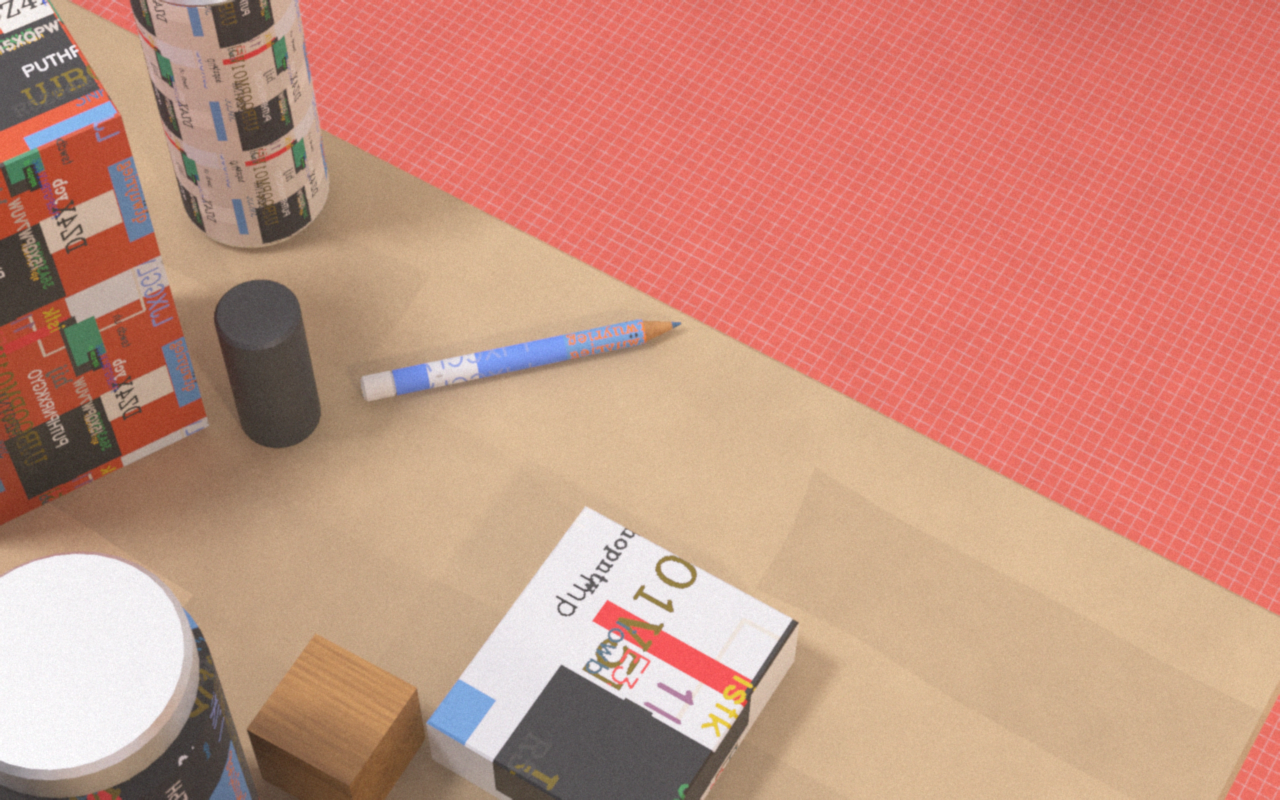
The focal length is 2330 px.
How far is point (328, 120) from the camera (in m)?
1.974
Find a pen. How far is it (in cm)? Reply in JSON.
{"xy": [511, 358], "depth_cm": 79.8}
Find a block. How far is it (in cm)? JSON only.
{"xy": [337, 727], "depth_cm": 69.2}
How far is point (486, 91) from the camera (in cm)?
199.2
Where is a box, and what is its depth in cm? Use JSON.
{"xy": [613, 677], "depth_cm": 71.1}
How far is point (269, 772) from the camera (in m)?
0.713
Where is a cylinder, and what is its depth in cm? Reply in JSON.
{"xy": [268, 362], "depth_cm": 74.3}
